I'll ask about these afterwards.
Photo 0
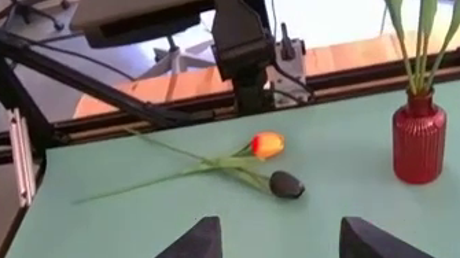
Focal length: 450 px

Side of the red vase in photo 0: right.
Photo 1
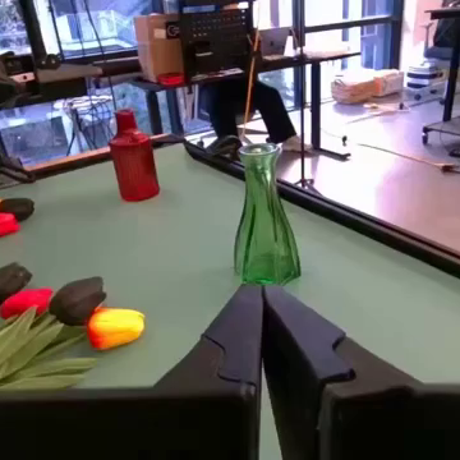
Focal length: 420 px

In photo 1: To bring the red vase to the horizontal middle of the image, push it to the right.
